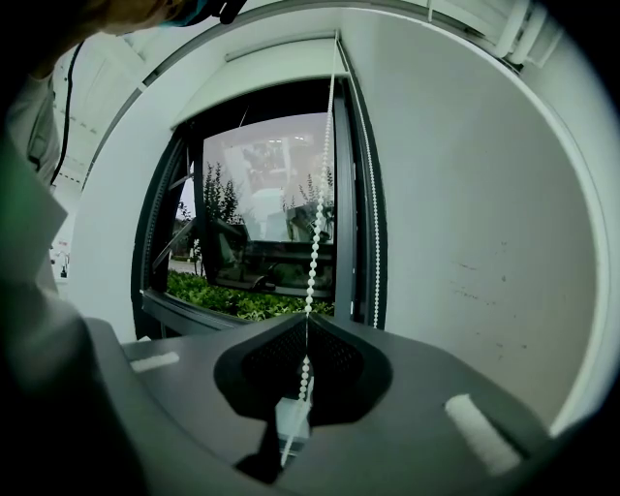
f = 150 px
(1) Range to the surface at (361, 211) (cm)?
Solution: roughly 26.4 centimeters
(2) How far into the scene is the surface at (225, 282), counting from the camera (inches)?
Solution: roughly 25.7 inches
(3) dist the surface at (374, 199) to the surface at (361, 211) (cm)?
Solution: roughly 3.5 centimeters
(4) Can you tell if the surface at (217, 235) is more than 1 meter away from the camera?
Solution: no
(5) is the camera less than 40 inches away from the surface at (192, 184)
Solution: yes
